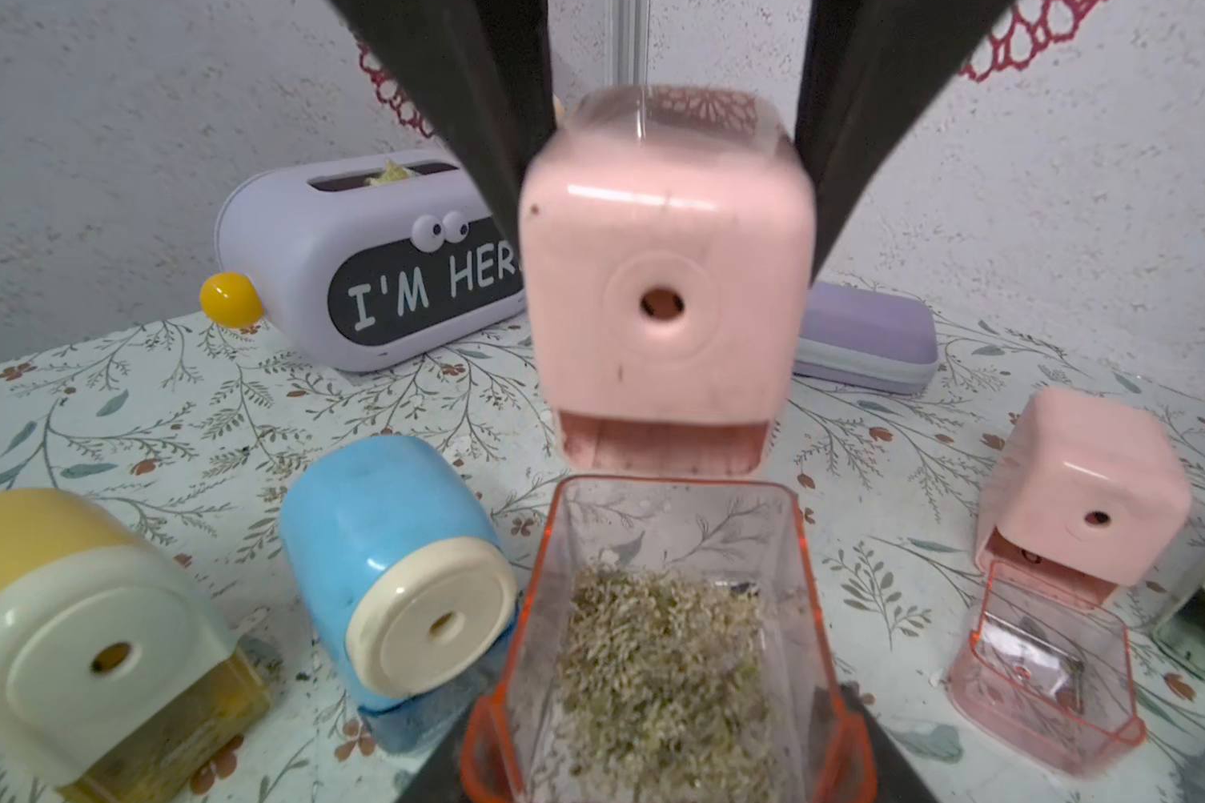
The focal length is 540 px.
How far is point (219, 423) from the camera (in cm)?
31.5
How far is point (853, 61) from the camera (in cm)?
8.0
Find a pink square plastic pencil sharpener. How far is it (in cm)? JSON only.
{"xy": [668, 194], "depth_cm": 8.7}
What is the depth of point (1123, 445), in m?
0.22
